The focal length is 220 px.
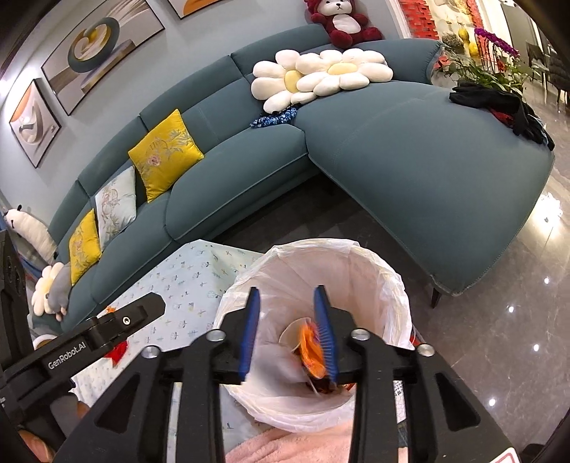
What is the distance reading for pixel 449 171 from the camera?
346mm

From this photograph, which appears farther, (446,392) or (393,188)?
(393,188)

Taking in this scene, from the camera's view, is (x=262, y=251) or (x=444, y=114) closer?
(x=444, y=114)

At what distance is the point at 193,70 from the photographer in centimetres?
104.9

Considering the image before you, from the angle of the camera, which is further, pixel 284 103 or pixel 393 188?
pixel 284 103

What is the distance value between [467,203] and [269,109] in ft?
3.572

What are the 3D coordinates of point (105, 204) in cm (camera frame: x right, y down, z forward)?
(-108.9, -20.8, 99.2)

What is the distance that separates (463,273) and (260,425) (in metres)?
0.398

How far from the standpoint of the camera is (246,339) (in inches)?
3.19

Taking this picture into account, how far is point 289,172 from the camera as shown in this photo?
0.851m

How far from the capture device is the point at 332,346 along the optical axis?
77 millimetres

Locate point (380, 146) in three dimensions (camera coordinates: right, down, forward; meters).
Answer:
(0.237, -0.236, 0.488)

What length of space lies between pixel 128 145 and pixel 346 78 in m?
1.360

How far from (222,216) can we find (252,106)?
28.92 inches

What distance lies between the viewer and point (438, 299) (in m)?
0.531

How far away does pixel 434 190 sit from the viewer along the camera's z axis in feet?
1.142

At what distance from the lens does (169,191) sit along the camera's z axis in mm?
1075

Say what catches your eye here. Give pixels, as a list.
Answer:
- orange wrapper [310, 349]
